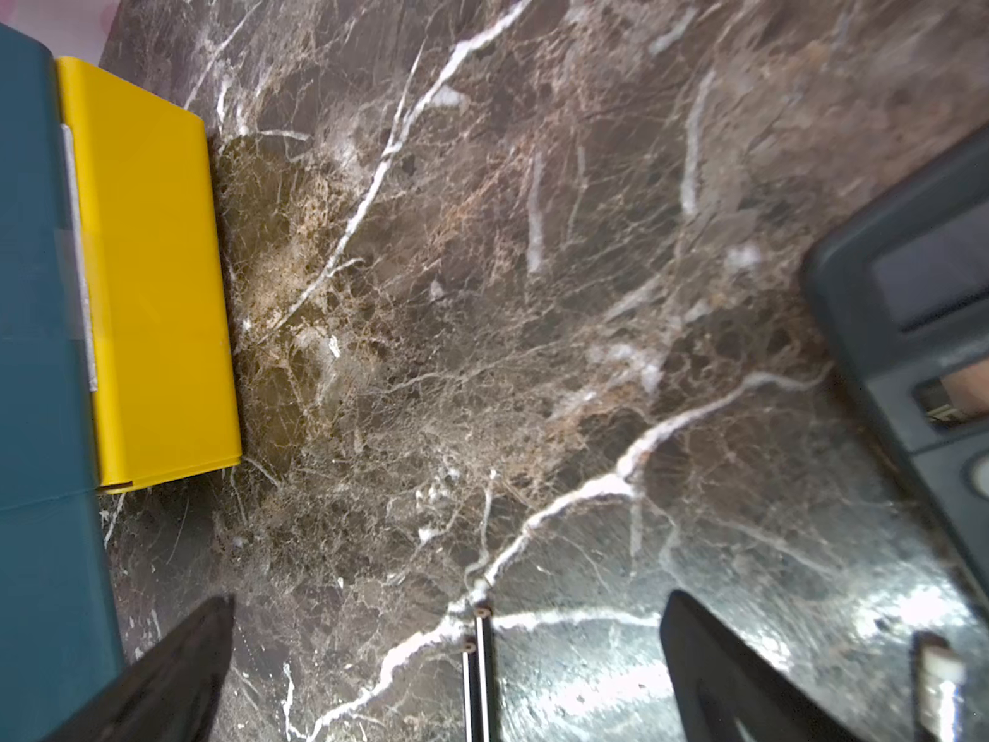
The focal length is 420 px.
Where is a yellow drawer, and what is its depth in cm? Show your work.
Location: (152, 263)
Opposite edges: (131, 83), (172, 480)
Span in pixels = sqrt((172 - 131)**2 + (480 - 83)**2) = 399 px
Actual span ~ 20.6 cm
Distance = focal length * actual span / span in pixels = 420 * 20.6 / 399 = 21.7 cm
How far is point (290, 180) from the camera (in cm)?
23.8
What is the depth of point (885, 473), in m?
0.117
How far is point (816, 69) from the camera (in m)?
0.121
